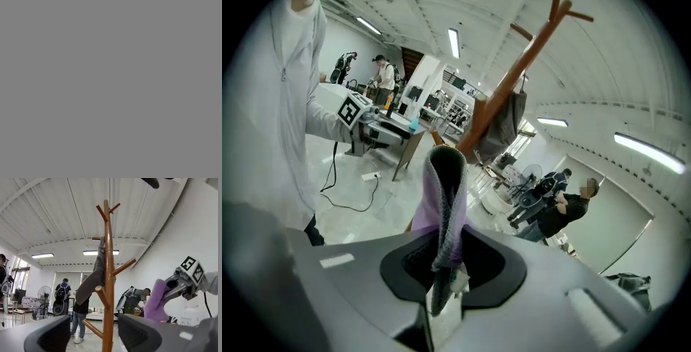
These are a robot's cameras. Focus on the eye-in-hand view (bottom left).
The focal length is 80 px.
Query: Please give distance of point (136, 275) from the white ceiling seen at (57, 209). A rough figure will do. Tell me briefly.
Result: Estimated: 12 ft.
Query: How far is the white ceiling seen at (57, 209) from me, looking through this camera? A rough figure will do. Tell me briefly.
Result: Roughly 5 ft from the viewpoint.
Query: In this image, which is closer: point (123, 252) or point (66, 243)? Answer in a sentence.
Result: I'd say point (66, 243).
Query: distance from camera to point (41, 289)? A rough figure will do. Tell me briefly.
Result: About 8 ft from the camera.
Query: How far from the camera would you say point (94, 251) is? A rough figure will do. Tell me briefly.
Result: Looks like 8 ft.
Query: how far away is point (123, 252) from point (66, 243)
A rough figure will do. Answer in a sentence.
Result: The distance is about 7 ft.
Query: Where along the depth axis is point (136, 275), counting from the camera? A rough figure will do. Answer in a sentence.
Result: It's roughly 12 ft from the lens.
